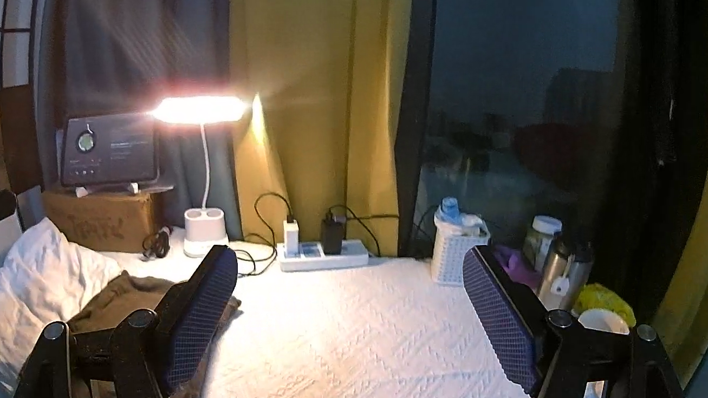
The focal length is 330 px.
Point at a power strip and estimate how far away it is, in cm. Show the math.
Pixel: (354, 255)
Opposite edges: (279, 257), (367, 253)
Apparent span = √((367 − 279)² + (257 − 253)²) = 88 px
Physical span ≈ 18.3 cm
Distance from the camera = focal length × physical span ÷ apparent span = 330 × 18.3 ÷ 88 = 68.6 cm
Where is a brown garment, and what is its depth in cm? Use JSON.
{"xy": [125, 294], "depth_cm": 45.0}
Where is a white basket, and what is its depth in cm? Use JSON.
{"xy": [450, 248], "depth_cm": 58.5}
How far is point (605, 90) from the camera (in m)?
0.72
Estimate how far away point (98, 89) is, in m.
0.62
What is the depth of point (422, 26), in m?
0.61
